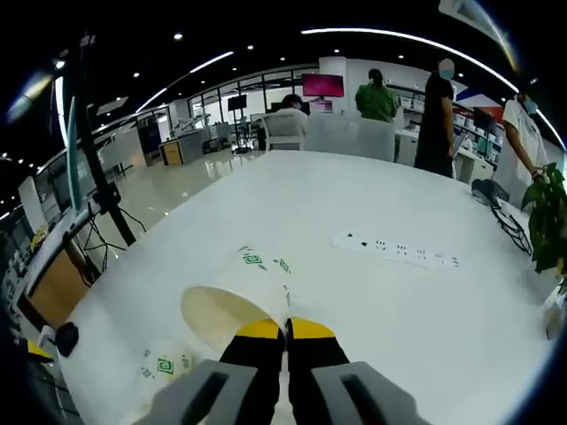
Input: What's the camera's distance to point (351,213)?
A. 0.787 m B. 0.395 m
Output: B.
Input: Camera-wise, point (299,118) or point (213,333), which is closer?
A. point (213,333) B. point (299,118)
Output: A.
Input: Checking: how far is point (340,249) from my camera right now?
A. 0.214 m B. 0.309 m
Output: B.
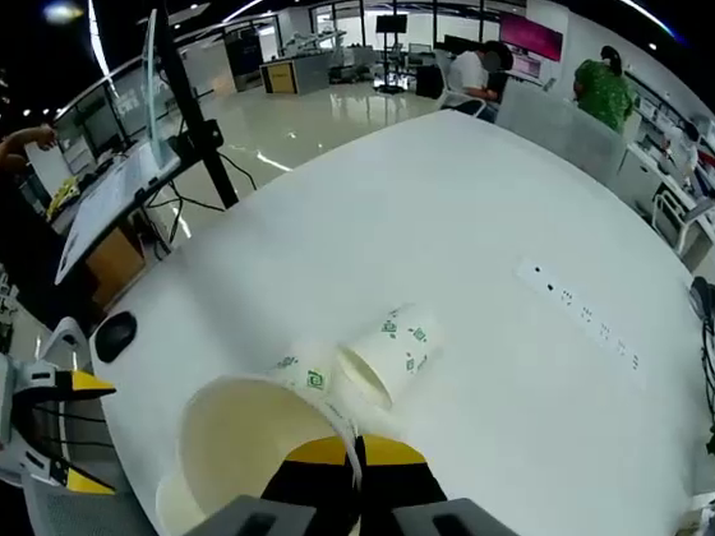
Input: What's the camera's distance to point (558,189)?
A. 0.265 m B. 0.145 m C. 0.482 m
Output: C.
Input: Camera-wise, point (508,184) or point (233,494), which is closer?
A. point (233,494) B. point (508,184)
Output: A.
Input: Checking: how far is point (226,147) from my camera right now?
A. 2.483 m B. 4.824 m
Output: A.
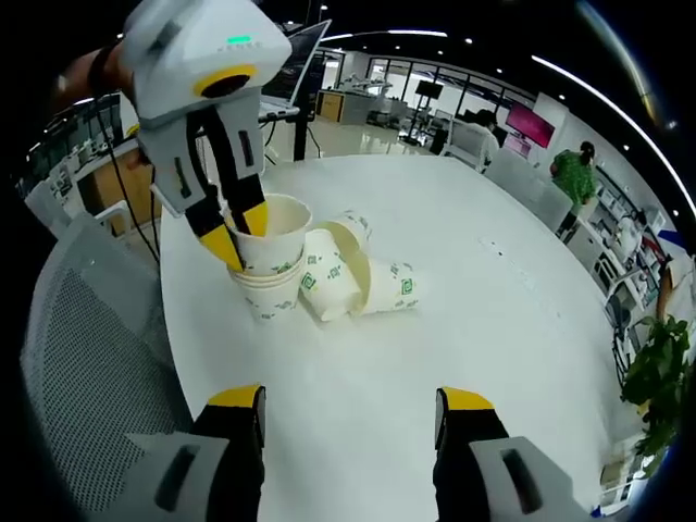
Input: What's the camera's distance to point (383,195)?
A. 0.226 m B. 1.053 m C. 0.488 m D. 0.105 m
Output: C.
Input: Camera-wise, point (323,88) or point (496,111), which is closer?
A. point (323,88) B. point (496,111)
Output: B.
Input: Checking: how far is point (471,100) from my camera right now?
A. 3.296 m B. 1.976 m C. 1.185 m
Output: A.
